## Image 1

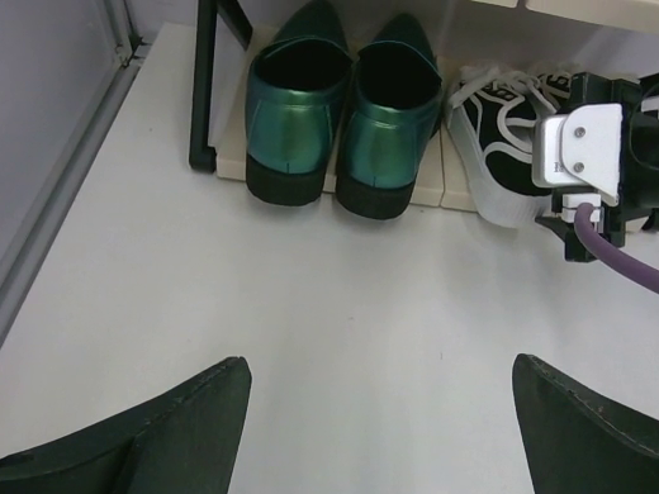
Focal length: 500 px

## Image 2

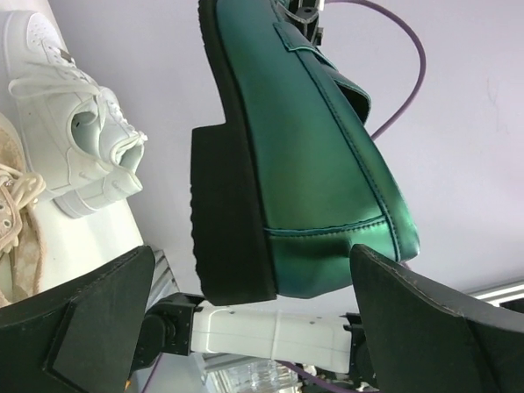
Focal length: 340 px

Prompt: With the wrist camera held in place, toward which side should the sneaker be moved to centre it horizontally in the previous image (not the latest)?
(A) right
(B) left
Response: B

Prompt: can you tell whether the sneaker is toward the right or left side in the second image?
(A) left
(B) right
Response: A

